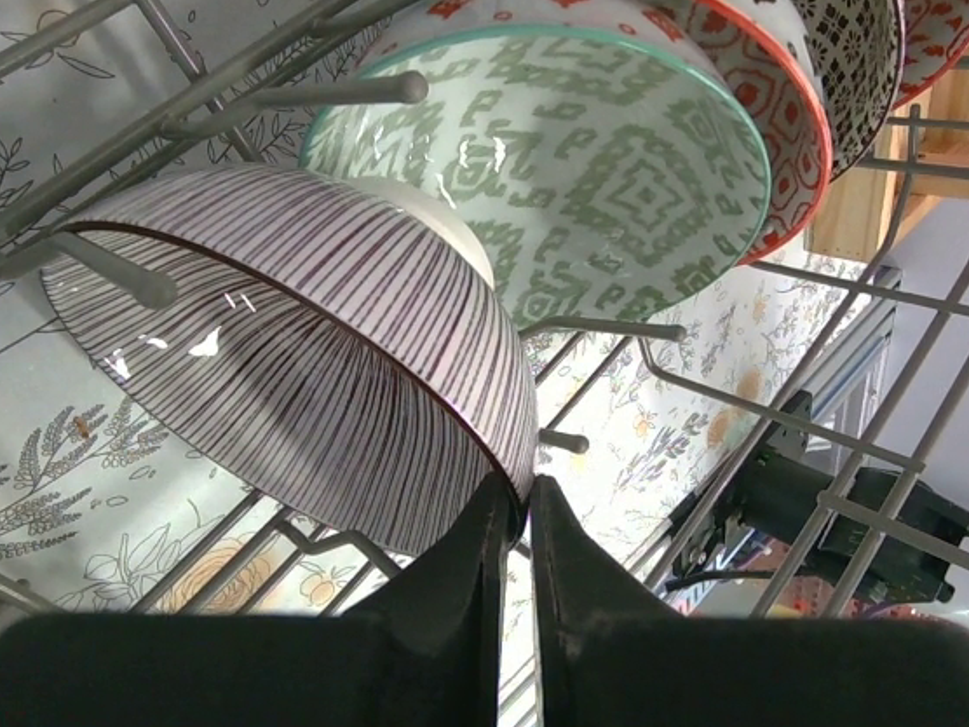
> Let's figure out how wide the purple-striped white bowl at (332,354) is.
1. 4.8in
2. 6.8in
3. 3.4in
3. 3.4in
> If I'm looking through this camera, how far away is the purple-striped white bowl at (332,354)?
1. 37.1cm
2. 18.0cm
2. 18.0cm
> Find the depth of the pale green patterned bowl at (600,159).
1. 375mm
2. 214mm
2. 214mm
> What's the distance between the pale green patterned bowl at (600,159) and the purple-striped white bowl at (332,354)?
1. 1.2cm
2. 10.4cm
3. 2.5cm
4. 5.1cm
2. 10.4cm
